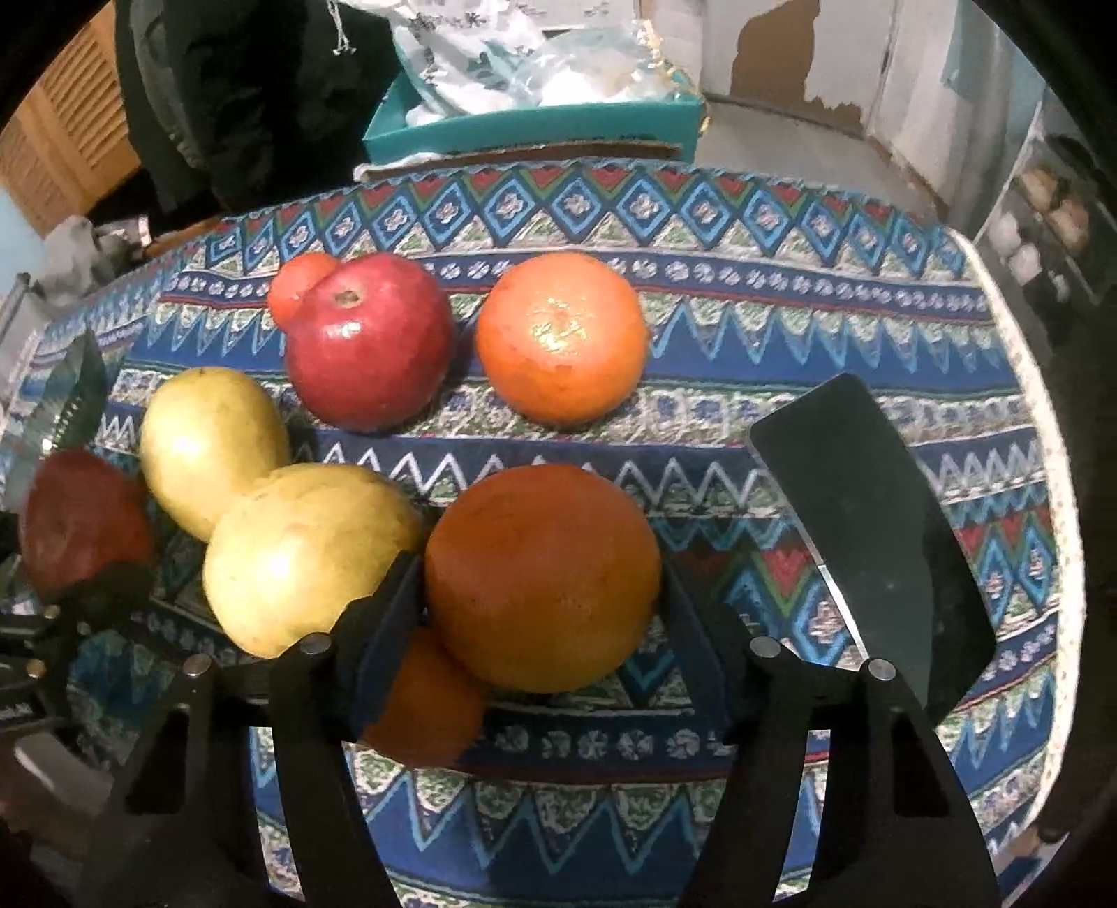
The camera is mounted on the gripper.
I'd like to know the width of the orange @ (541,566). (Unit: centimetres) Use a full sentence.

For the orange @ (541,566), the width is 5.9 centimetres.

From the camera's point of view, is the teal crate or the orange @ (541,566) farther away? Use a full sentence.

Out of the orange @ (541,566) and the teal crate, the one further from the camera is the teal crate.

What's the camera's distance to the red apple @ (370,341)? (Unit: centimetres) Use a full sentence.

The depth of the red apple @ (370,341) is 13.8 centimetres.

Camera distance of the black phone? (Unit: centimetres) Use a full sentence.

The distance between the lens and the black phone is 12.3 centimetres.

